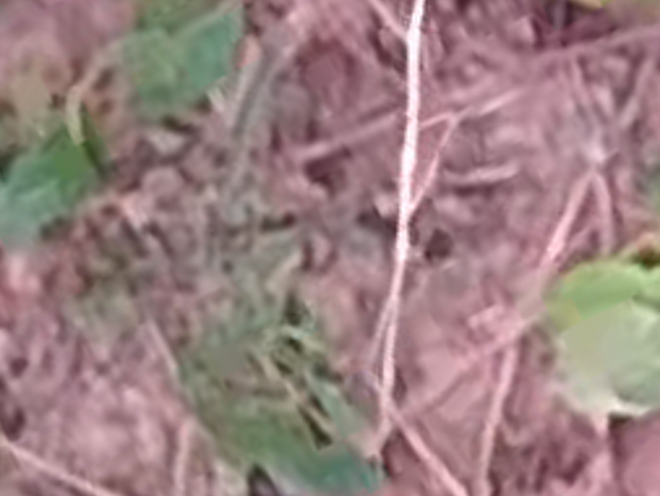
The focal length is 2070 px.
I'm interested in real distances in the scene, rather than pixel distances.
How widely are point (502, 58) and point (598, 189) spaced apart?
0.04 meters

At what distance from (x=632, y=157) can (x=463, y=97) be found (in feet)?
0.15

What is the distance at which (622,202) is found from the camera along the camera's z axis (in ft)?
1.66

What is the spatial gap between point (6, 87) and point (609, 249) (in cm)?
15.2

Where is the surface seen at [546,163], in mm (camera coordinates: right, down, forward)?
(53, -21, 505)

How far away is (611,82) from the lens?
50.8cm

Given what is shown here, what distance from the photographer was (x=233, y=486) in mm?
486

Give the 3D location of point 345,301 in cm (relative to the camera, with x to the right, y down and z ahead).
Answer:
(0.4, 1.3, 50.0)

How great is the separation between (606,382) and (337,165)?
0.272 feet

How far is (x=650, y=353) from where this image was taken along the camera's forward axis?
0.49m

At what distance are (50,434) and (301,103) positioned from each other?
98 millimetres

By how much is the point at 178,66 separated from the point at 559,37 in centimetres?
9.9

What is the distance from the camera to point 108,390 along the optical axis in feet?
1.60

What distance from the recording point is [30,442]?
491 mm

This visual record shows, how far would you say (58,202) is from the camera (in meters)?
0.45

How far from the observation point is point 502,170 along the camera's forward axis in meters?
0.51

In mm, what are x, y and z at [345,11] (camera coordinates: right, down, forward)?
(4, -56, 493)

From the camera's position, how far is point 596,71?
1.663ft
